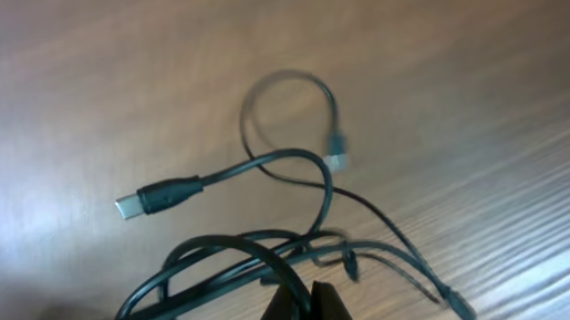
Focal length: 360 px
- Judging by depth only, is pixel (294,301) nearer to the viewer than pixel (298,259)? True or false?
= true
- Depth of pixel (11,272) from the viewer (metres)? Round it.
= 0.32
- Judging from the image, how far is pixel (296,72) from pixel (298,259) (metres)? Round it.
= 0.17
